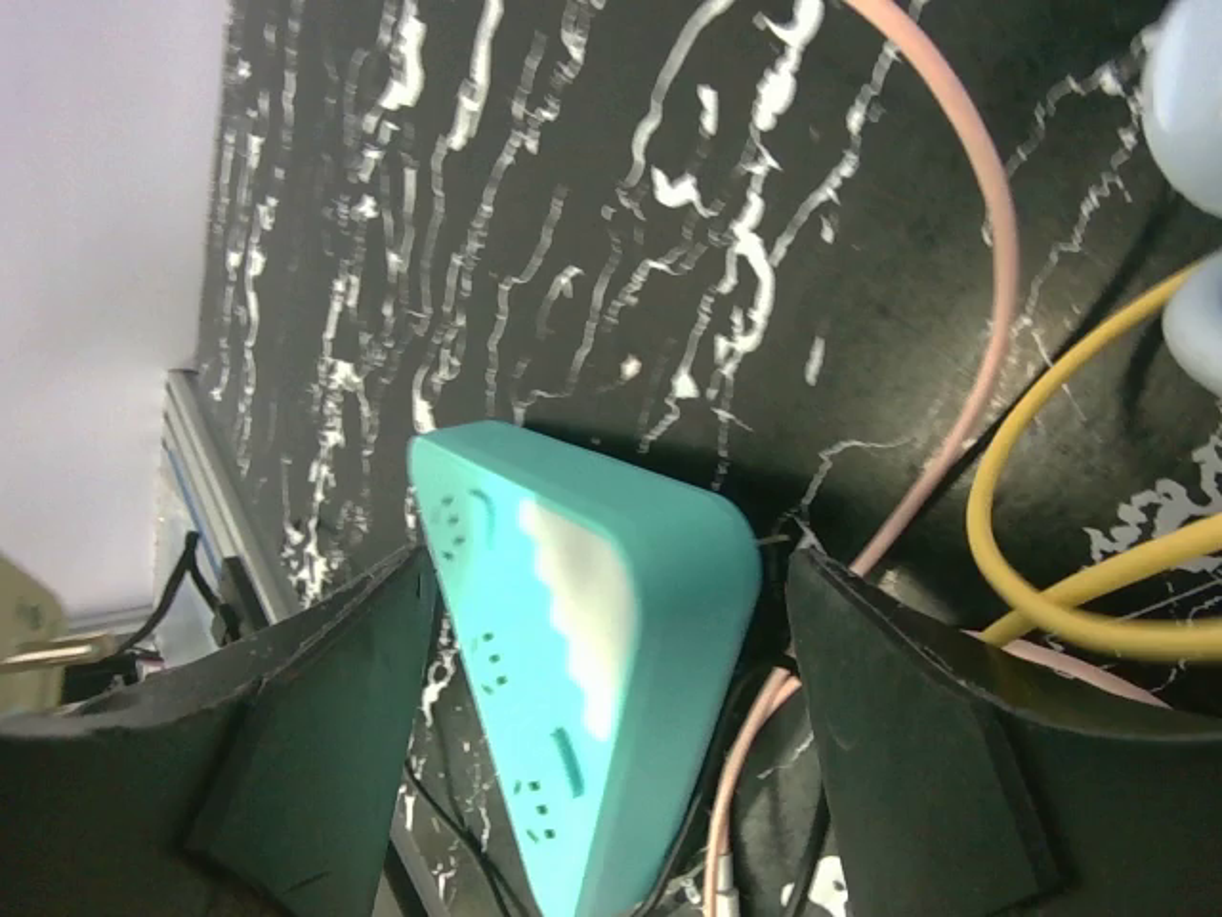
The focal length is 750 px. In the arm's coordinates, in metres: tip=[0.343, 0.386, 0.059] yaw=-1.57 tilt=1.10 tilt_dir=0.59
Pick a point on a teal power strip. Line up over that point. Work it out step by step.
Teal power strip: at (592, 631)
Going straight down, the gripper lands at: (609, 564)
Offset right in the picture ≈ -0.007 m
Offset up in the picture ≈ -0.015 m
Picture right, in the arm's axes = (cos(yaw), sin(yaw)) = (cos(-1.57), sin(-1.57)) = (0.001, -1.000)
Picture up, in the arm's axes = (-sin(yaw), cos(yaw)) = (1.000, 0.001)
Move = offset right × picture right + offset up × picture up = -0.007 × (0.001, -1.000) + (-0.015) × (1.000, 0.001) = (-0.015, 0.007) m
New position = tip + move = (0.343, 0.386) + (-0.015, 0.007) = (0.328, 0.393) m
Length of the move = √((-0.015)² + 0.007²) = 0.017 m
Lined up before moving (within 0.02 m)? 0.017 < 0.02, so yes
